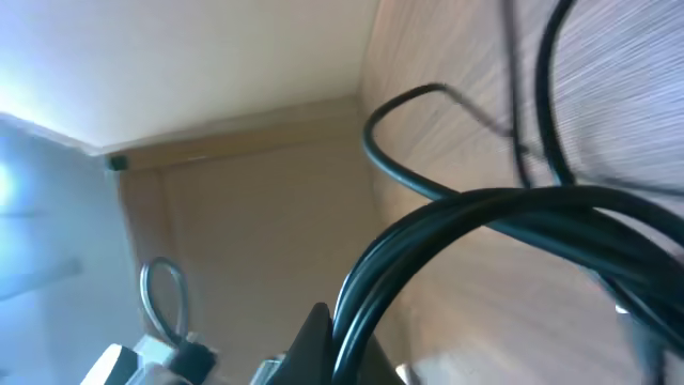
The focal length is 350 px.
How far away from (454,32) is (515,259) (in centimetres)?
22.3

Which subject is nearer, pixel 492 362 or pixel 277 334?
pixel 492 362

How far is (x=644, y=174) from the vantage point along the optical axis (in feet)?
0.567

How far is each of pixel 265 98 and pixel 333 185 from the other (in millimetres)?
298

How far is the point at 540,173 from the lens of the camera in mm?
255

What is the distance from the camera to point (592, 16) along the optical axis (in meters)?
0.182

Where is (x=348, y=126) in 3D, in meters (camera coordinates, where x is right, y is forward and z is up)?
(0.030, 1.000, 0.186)

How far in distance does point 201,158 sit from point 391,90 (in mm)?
613

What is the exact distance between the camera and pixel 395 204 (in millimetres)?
769

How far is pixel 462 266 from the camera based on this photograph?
45.5 cm

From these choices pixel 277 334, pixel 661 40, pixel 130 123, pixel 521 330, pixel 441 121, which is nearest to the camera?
pixel 661 40

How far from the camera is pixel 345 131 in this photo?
3.276 ft

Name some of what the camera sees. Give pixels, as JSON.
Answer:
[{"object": "cables", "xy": [480, 209]}]

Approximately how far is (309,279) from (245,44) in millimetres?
622

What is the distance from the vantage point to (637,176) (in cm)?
17.7

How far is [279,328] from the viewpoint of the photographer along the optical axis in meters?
0.960

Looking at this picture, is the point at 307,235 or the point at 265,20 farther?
the point at 307,235

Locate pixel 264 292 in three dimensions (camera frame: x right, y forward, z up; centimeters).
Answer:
(-20.6, 96.4, -28.1)
